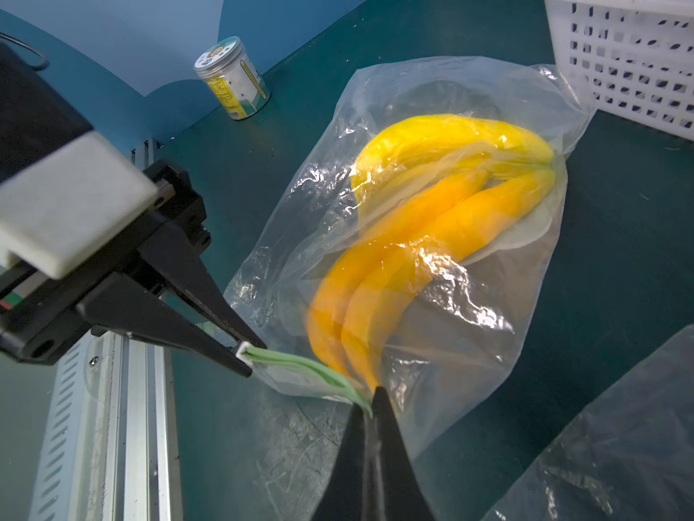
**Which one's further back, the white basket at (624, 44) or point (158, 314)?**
white basket at (624, 44)

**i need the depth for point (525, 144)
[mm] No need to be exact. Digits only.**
198

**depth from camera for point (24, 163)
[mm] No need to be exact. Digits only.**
74

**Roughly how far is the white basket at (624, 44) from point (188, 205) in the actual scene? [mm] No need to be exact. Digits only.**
296

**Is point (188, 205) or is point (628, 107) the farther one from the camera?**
point (628, 107)

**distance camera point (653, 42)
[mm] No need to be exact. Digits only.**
170

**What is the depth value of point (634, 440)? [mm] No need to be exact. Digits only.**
143

